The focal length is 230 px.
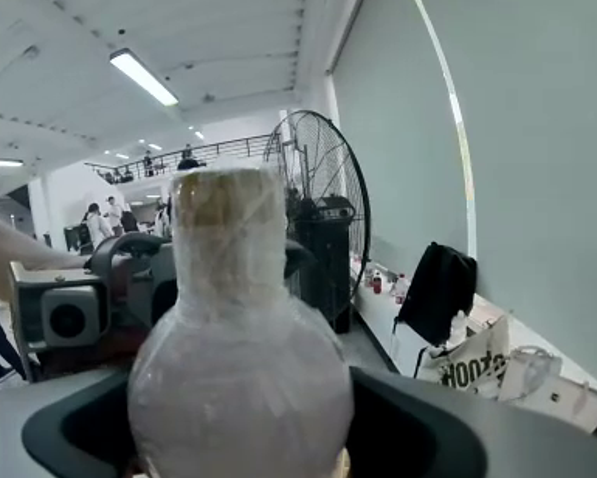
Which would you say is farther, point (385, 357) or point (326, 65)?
point (326, 65)

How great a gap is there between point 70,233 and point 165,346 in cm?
576.0

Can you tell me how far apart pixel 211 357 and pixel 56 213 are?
6140mm

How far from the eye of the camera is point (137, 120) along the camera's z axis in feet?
10.68

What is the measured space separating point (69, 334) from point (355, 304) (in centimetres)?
238.4

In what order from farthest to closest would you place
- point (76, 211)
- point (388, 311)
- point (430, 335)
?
point (76, 211) → point (388, 311) → point (430, 335)

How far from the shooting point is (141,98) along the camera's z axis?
8.712 ft

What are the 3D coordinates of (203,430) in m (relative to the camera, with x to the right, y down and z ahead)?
(-0.028, 0.063, 0.058)

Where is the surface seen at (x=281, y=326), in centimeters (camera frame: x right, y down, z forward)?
(-0.5, 3.1, 8.0)

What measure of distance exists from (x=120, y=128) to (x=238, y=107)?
86.20 inches

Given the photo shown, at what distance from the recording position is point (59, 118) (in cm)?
215.3

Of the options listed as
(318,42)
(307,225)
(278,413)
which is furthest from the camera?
(318,42)

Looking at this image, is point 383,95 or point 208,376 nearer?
point 208,376

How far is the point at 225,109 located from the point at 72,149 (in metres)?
3.19

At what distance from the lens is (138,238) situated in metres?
0.14

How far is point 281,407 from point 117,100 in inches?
156.84

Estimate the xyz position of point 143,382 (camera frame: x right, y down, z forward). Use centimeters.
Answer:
(-5.3, 5.1, 6.2)

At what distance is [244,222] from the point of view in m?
0.07

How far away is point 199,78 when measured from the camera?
2694 millimetres

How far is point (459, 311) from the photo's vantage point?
1.02 m

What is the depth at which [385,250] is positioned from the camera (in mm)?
2053

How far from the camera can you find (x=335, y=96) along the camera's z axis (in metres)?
2.66

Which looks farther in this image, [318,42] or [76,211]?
[76,211]
